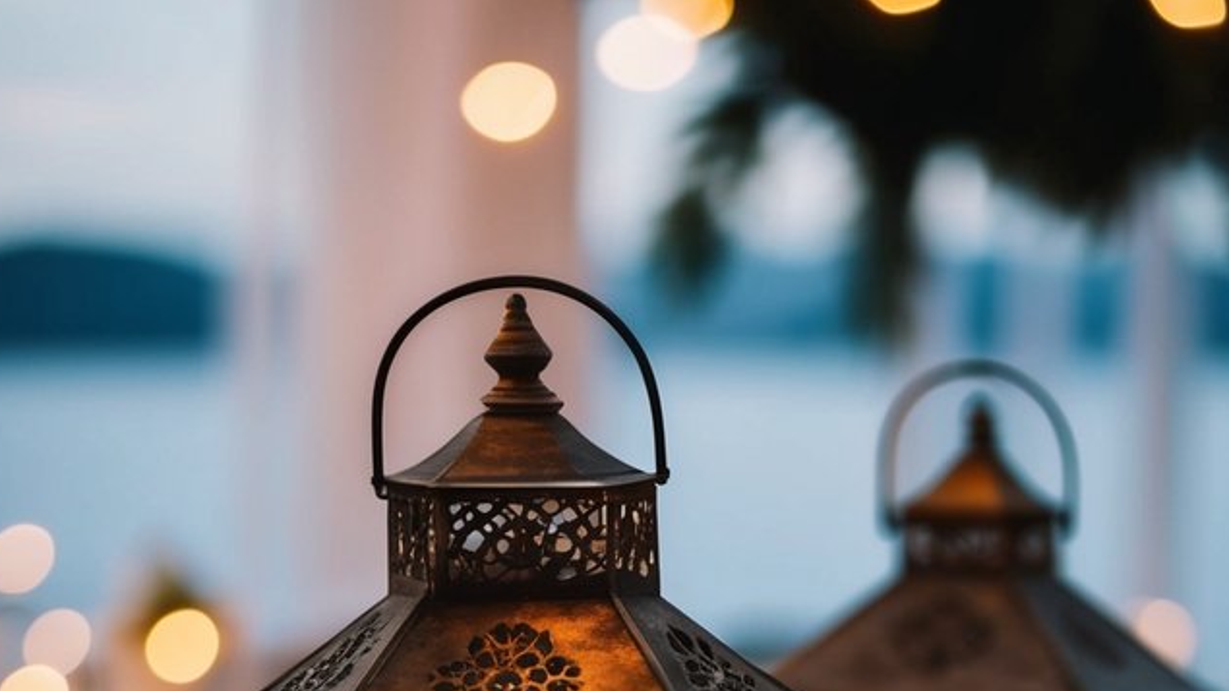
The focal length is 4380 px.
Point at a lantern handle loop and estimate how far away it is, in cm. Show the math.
Pixel: (515, 287)
Endpoints: (382, 359), (647, 355)
Size in pixels = sqrt((647 - 382)^2 + (359 - 355)^2) = 265 px
Physical size: about 7.7 cm
Distance = focal length * physical size / size in pixels = 4380 * 7.7 / 265 = 127.3 cm
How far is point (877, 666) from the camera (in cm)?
179.3
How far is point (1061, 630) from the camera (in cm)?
176.9
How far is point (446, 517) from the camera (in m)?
1.259
